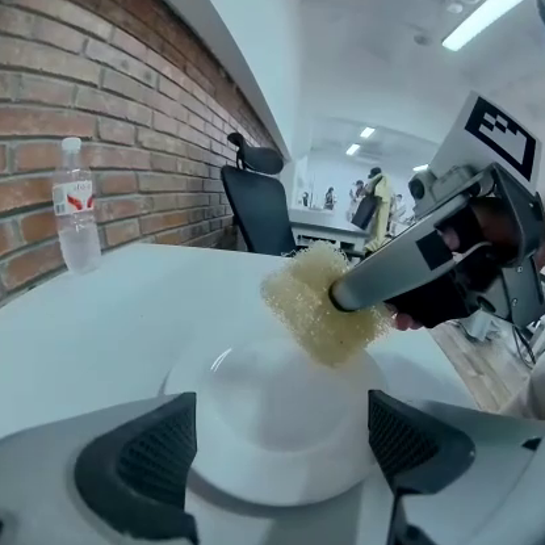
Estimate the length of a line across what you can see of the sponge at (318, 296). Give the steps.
Physical size ≈ 8.2 cm
Endpoints: (289, 260), (362, 350)
Size in the image = √((362 − 289)² + (350 − 260)²) = 116 px
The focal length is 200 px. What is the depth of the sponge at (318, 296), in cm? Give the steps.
Depth = focal length × physical size / size in the image = 200 × 8.2 / 116 = 14.1 cm
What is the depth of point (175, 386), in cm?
12.7
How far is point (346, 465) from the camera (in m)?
0.087
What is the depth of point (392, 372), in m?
0.159
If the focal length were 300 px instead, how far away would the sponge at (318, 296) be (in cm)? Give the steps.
Depth = focal length × physical size / size in the image = 300 × 8.2 / 116 = 21.2 cm
